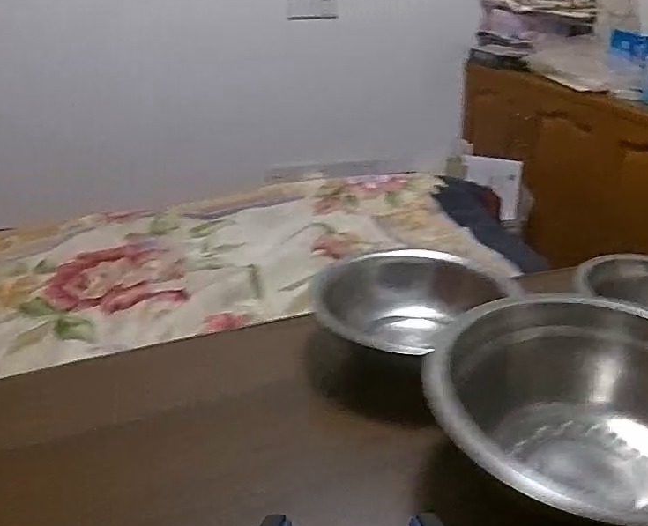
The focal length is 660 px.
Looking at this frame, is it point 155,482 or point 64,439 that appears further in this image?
point 64,439

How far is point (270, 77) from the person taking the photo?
2075mm

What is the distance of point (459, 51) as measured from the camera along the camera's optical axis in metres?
2.246

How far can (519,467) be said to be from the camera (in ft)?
0.711

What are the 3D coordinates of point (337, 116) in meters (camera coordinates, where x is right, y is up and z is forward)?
(0.041, 0.498, 2.197)

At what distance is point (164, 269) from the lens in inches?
45.48

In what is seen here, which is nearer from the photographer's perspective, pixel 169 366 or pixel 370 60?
pixel 169 366

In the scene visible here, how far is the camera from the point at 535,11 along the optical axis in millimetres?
1959

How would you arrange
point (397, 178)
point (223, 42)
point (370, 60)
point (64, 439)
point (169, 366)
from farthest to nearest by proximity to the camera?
point (370, 60) > point (223, 42) > point (397, 178) > point (169, 366) > point (64, 439)

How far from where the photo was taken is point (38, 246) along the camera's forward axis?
1.251 metres

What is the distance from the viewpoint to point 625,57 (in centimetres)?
178.8

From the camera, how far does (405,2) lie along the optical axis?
2116mm

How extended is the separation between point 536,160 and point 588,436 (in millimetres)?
1782

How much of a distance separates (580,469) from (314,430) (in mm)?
135

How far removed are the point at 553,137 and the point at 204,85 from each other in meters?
1.074

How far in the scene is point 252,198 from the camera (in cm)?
142.9

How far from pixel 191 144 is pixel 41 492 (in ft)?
6.147

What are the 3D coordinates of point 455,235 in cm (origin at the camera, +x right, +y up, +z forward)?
(25.6, 5.7, 128.0)

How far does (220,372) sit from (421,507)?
15.1 centimetres

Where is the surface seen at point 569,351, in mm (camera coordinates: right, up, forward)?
(128, -43, 325)

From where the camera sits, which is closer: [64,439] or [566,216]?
[64,439]

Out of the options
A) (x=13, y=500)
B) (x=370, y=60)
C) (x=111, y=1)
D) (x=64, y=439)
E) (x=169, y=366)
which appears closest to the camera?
(x=13, y=500)

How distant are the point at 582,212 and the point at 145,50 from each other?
54.44 inches
